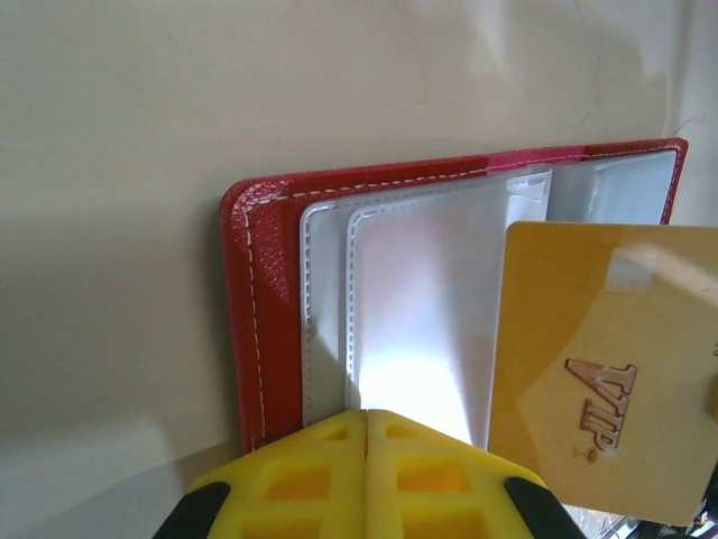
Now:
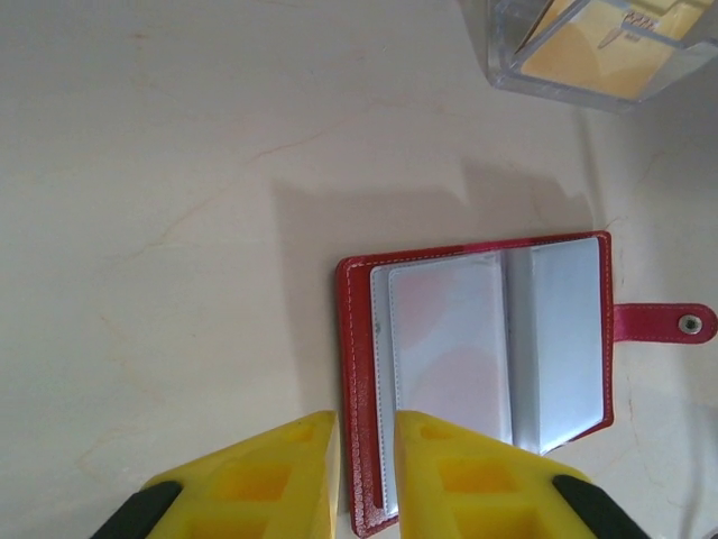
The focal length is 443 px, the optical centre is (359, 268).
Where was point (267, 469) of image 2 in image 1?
on the gripper
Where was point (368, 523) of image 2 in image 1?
out of view
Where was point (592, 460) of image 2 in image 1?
hidden
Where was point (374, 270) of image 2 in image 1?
[311, 210]
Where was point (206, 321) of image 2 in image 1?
out of view
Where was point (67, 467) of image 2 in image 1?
out of view
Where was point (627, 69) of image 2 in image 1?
out of view
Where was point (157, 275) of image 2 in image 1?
out of view
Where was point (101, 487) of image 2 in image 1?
out of view
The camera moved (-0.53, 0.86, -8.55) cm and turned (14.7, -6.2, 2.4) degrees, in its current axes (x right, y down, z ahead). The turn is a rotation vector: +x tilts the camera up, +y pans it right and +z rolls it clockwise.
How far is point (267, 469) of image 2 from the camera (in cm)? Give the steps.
Same point in image 1: it moves with the camera, so can't triangulate
Depth by eye ~ 7.1 cm
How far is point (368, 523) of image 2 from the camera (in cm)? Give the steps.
Same point in image 1: out of view, so can't triangulate
Depth by eye ~ 16.3 cm
